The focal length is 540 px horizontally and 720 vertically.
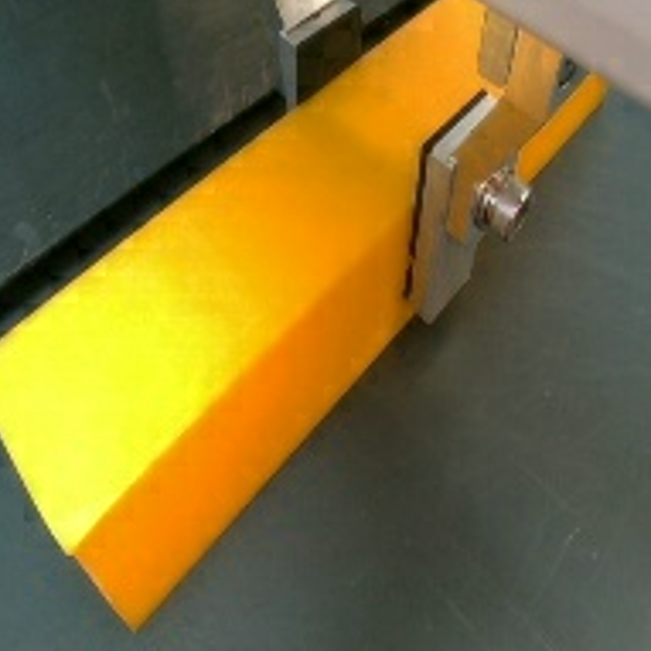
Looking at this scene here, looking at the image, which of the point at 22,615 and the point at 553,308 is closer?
the point at 22,615

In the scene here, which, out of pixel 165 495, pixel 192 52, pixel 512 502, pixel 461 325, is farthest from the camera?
pixel 192 52

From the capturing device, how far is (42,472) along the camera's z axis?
8.8 centimetres

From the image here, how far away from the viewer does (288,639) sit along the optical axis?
10.9cm

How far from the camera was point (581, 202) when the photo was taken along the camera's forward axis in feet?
0.547

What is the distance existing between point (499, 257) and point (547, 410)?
41mm

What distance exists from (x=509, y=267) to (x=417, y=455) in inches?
2.19

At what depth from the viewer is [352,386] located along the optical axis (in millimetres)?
138

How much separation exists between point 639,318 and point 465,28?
0.251ft

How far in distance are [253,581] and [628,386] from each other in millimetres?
99

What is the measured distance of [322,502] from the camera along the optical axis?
0.404 ft

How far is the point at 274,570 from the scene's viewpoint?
0.116m

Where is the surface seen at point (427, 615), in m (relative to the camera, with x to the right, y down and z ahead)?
(0.021, 0.045, 0.110)

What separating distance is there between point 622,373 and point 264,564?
9.7cm

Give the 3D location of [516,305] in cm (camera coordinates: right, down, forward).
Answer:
(5.4, -0.4, 14.8)

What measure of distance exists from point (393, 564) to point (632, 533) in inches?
2.10

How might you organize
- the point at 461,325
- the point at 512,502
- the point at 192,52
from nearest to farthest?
the point at 512,502, the point at 461,325, the point at 192,52

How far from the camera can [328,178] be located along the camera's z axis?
11.8 centimetres

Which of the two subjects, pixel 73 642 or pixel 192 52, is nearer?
pixel 73 642

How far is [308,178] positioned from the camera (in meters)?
0.118

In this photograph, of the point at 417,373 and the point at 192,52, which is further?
the point at 192,52

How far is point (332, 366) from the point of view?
0.121 metres

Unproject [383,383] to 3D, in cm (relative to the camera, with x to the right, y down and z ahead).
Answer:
(1.5, 1.1, 13.8)
